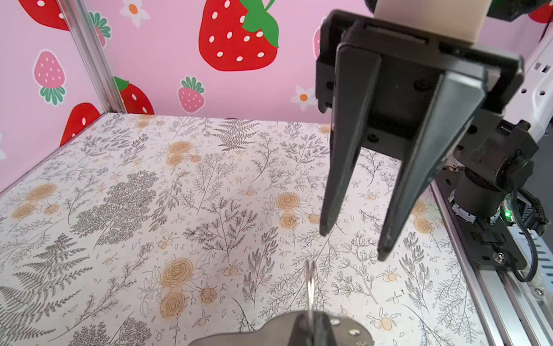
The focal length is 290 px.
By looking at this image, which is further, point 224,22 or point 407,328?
point 224,22

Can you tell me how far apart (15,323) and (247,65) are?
1.773 ft

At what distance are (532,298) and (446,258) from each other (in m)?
0.099

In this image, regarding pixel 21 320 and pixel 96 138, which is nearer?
pixel 21 320

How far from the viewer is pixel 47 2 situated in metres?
0.622

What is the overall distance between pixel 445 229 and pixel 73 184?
2.011ft

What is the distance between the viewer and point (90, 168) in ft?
1.884

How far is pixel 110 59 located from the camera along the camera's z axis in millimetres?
730

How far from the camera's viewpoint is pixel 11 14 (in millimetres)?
562

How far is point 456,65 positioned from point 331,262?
0.305 m

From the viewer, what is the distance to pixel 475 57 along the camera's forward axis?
0.409 ft

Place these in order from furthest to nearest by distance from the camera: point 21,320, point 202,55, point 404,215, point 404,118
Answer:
1. point 202,55
2. point 21,320
3. point 404,118
4. point 404,215

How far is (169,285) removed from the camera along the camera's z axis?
37.8cm

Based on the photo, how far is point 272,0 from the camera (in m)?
0.579

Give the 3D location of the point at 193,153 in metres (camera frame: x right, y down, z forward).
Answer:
(-0.159, -0.037, 0.591)

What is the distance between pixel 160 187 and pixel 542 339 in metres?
0.558

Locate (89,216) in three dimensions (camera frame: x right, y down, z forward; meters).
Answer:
(-0.278, 0.060, 0.480)

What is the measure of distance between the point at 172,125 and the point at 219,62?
0.170 m

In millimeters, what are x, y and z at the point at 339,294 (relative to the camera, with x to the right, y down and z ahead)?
(78, 137, 347)

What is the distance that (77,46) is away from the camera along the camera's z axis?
2.264 ft

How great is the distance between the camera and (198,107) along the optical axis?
764mm

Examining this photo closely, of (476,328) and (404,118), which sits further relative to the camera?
(476,328)

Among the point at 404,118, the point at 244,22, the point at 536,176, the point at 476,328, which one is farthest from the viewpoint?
the point at 244,22
